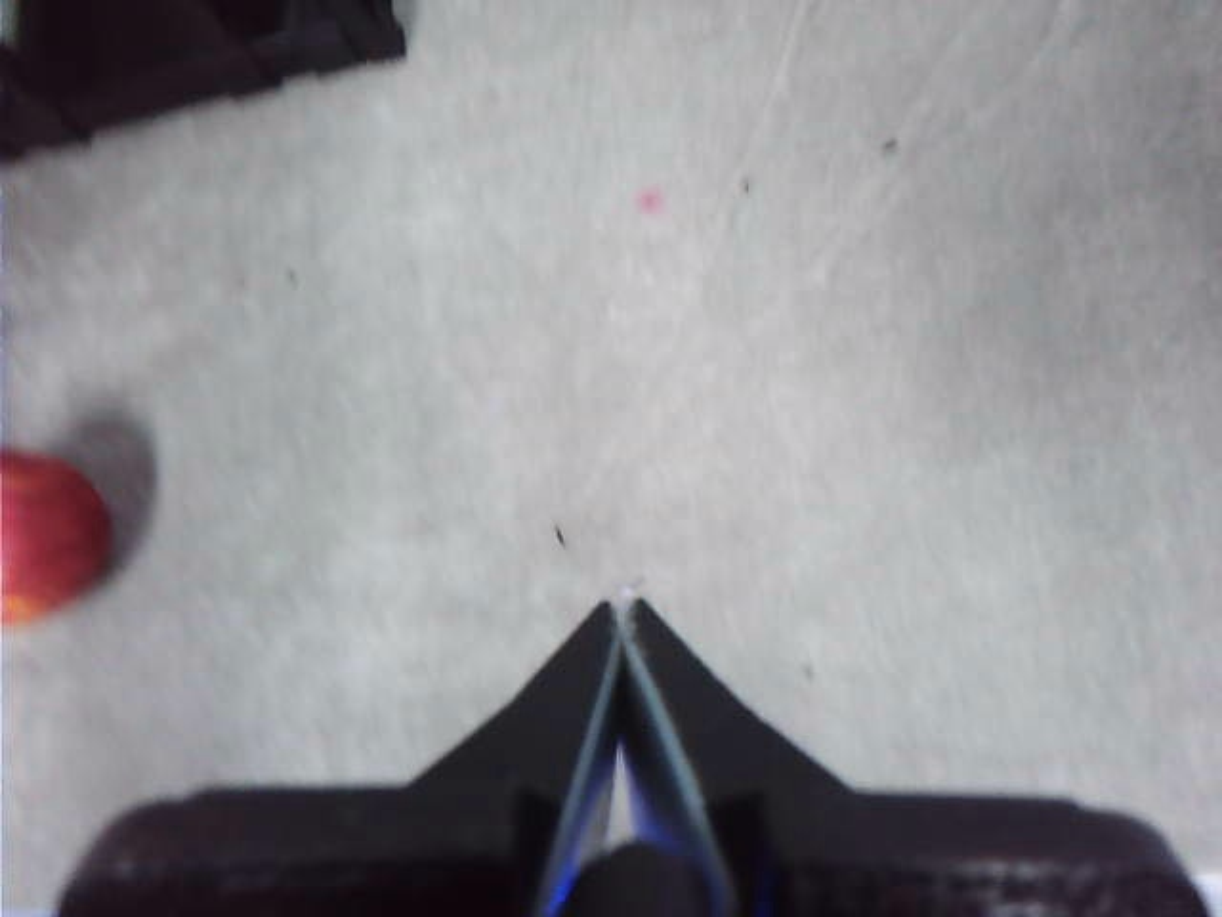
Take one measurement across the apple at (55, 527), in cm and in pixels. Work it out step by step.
True size ≈ 6.1 cm
Endpoints: (55, 459), (55, 608)
Size in the image = 608 − 459 = 149 px
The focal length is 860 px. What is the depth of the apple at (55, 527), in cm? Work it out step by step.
Depth = focal length × true size ÷ size in the image = 860 × 6.1 ÷ 149 = 35.2 cm
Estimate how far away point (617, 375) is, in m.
0.332
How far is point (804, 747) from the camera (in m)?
0.298
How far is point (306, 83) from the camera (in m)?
0.384
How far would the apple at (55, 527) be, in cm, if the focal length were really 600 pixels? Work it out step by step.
Depth = focal length × true size ÷ size in the image = 600 × 6.1 ÷ 149 = 24.6 cm
